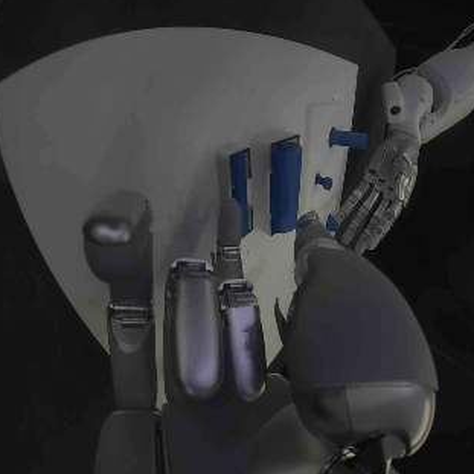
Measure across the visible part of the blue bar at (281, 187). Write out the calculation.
Real span ≈ 2.9 cm
Edge pixels: (270, 187), (299, 189)
Span in the image = √((299 − 270)² + (189 − 187)²) = 29 px
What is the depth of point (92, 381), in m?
0.124
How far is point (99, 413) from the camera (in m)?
0.136
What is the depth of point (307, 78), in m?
0.196
